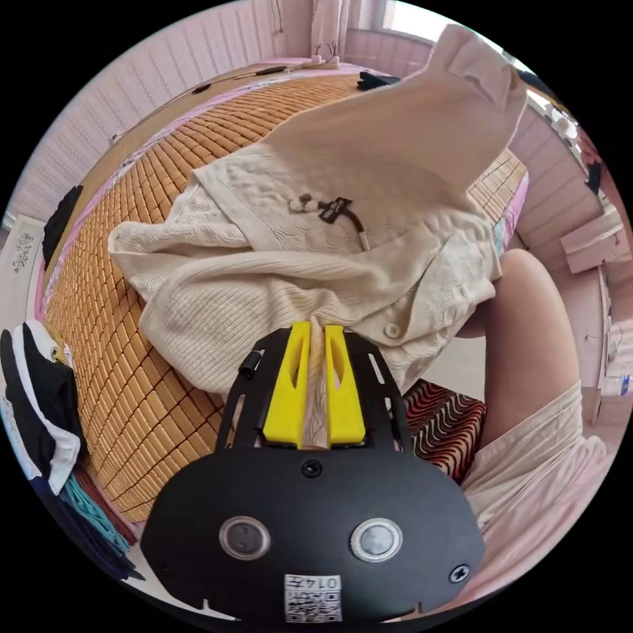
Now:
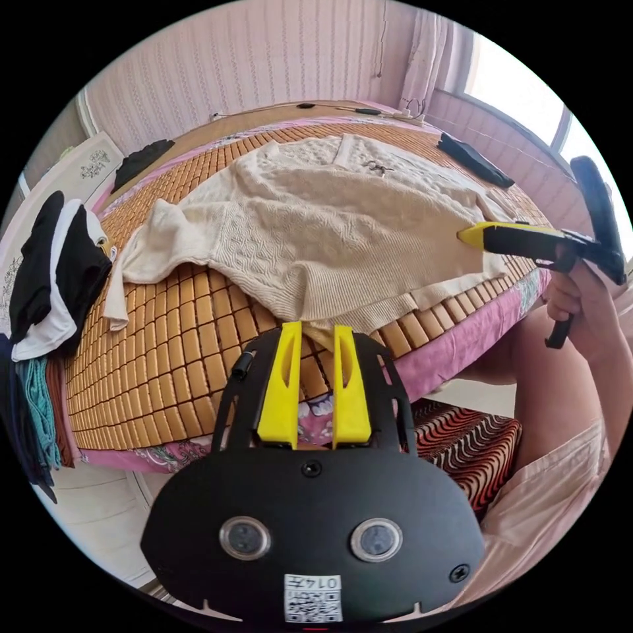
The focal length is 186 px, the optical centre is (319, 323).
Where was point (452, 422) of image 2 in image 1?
[420, 402]
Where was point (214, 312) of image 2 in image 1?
[166, 405]
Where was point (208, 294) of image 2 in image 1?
[153, 390]
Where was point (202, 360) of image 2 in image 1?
[179, 446]
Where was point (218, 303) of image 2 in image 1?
[164, 397]
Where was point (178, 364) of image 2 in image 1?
[165, 453]
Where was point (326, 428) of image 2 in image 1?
hidden
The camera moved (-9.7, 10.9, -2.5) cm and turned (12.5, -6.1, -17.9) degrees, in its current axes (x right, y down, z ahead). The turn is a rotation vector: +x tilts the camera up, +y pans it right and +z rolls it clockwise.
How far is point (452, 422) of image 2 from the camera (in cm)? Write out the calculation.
In image 1: (420, 402)
Lens distortion: too large to triangulate
Estimated depth ≈ 30.0 cm
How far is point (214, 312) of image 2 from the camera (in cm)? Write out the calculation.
In image 1: (166, 405)
Lens distortion: too large to triangulate
Estimated depth ≈ 23.0 cm
